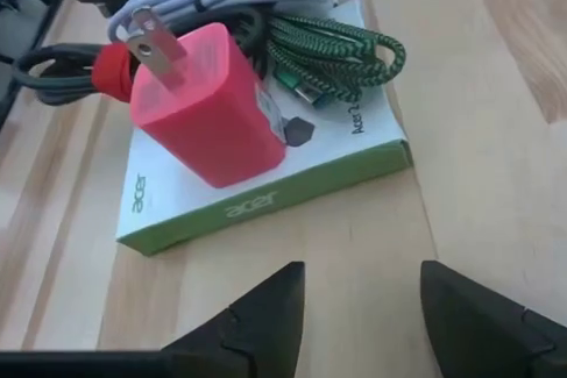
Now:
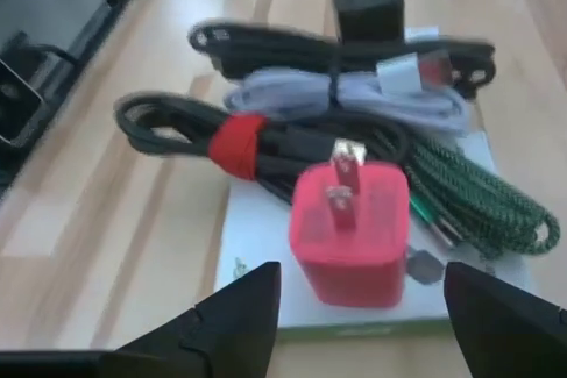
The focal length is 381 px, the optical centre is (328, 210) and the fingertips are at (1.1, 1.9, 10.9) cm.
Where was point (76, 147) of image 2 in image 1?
[26, 133]
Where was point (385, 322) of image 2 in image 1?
[264, 187]
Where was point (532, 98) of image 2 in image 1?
out of view
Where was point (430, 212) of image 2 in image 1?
[297, 80]
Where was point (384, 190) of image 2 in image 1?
[205, 44]
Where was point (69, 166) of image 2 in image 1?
[20, 151]
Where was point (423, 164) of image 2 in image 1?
[278, 35]
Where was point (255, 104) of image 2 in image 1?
[133, 30]
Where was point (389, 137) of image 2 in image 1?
[251, 23]
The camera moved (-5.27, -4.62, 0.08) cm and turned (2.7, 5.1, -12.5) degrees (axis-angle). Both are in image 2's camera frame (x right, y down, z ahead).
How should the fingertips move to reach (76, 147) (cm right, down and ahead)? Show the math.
Same point in image 1: (26, 133)
Lens distortion: small
Without the rotation = (26, 133) rotated by (-2.7, -5.1, 12.5) degrees = (-4, 75)
Disparity in x = -4 - 76 = -80 px
Pixels from centre = -4 - 328 = -332 px
Depth = (focal length * move right - pixels from centre * move ahead) / disparity = (381 * (-5.27) - (-332) * 0.08) / (-80) = (-2007.87 - (-26.56)) / (-80) = -1981.31 / (-80) = 24.8 cm
Right of the camera ≈ -16.7 cm
Down from the camera ≈ -4.2 cm
Offset = (right, down, depth) - fingertips = (-16.7, -4.2, 24.8) - (1.1, 1.9, 10.9) = (-17.8, -6.1, 13.9) cm
Between the fingers? no
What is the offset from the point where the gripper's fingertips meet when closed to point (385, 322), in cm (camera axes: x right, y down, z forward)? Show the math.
Same point in image 1: (264, 187)
Lens distortion: small
Without the rotation = (264, 187) rotated by (-2.7, -5.1, 12.5) degrees = (234, 187)
Disparity in x = 234 - 385 = -151 px
Pixels from centre = 234 - 328 = -94 px
Depth = (focal length * move right - pixels from centre * move ahead) / disparity = (381 * (-5.27) - (-94) * 0.08) / (-151) = (-2007.87 - (-7.52)) / (-151) = -2000.35 / (-151) = 13.2 cm
Right of the camera = (x - centre x) * depth / focal length = (385 - 328) * 13.2 / 381 = 2.0 cm
Down from the camera = (y - centre y) * depth / focal length = (322 - 210) * 13.2 / 381 = 3.9 cm
Offset = (right, down, depth) - fingertips = (2.0, 3.9, 13.2) - (1.1, 1.9, 10.9) = (0.9, 2.0, 2.3) cm
Between the fingers? no
